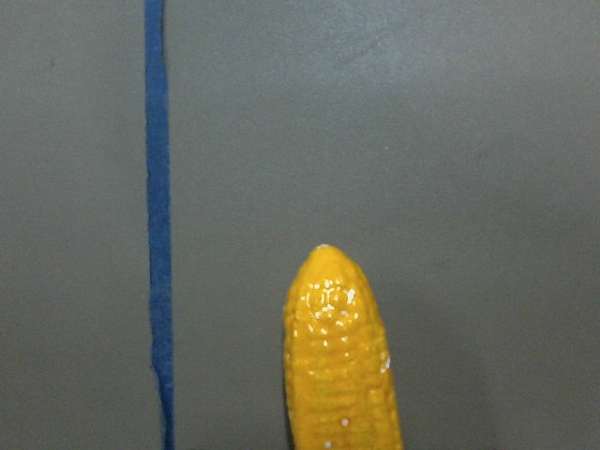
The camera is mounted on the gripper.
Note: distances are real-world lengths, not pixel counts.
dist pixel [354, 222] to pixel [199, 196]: 6.7 cm
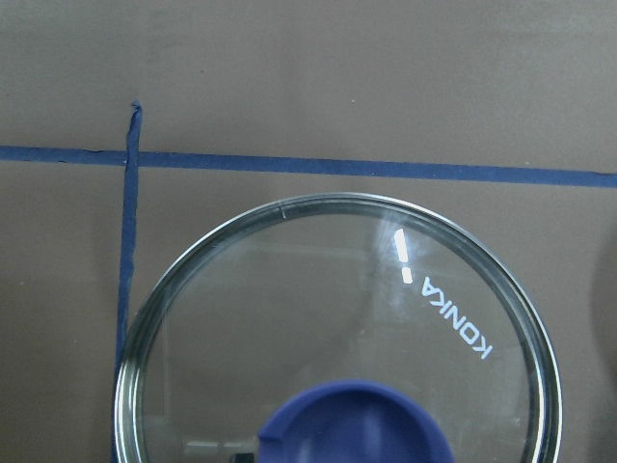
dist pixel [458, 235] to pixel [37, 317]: 27.5 cm
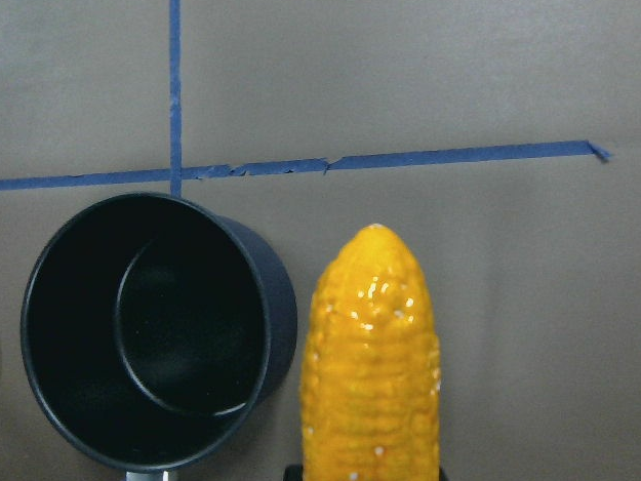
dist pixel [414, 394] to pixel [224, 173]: 29.6 cm
